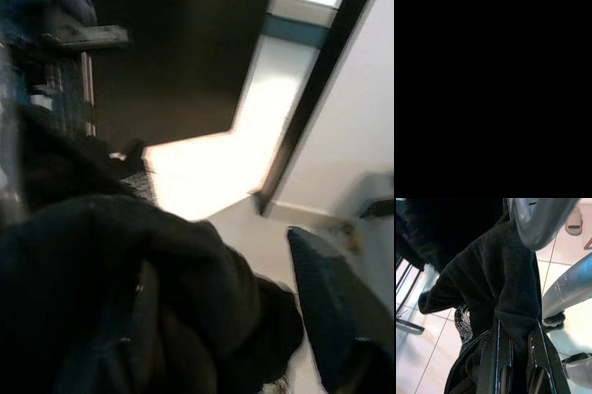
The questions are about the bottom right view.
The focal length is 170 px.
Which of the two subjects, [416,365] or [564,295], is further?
[416,365]

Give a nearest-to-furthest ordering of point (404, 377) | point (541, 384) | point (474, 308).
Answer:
point (541, 384) → point (474, 308) → point (404, 377)

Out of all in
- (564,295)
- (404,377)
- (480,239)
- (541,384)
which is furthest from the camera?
(404,377)

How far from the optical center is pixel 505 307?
7.9 cm

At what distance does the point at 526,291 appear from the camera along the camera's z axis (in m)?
0.07

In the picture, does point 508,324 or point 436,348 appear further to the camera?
point 436,348

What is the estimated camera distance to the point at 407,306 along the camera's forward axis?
1.10m

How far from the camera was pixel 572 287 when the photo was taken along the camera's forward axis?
0.41 meters

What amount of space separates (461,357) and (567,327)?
84.8 cm

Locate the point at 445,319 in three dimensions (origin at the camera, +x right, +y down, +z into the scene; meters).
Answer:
(-0.282, 0.136, 0.989)

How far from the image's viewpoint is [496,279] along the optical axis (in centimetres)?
9.5

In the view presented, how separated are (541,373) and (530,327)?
0.02 meters

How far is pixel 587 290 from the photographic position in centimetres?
38.8

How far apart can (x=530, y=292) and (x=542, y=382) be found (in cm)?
3.8

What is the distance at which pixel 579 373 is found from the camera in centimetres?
44.5

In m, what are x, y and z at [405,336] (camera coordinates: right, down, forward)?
(-0.527, 0.239, 1.004)

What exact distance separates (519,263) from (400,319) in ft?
3.49

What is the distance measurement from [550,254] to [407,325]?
1.01 meters

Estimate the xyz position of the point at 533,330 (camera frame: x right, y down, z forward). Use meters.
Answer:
(0.019, 0.017, 0.078)

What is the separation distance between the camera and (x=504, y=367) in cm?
6.4

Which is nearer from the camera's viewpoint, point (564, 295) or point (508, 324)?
point (508, 324)

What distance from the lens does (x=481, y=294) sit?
120 millimetres

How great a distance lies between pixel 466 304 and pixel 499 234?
7.4 centimetres
